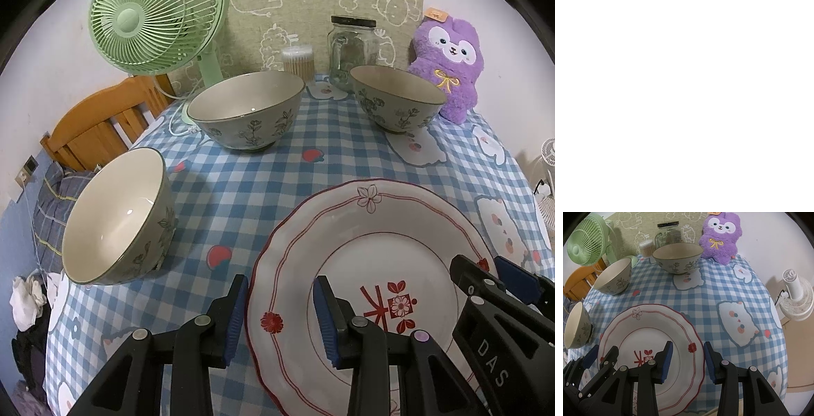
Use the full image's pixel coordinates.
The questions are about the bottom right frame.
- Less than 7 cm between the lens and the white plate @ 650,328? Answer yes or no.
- no
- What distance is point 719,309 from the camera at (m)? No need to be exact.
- 0.19 m
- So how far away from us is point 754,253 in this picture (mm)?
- 296 mm
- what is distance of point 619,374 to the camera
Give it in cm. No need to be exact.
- 5 cm
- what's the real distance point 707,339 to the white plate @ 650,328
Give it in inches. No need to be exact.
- 4 in
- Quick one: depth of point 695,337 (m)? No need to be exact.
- 0.13 m
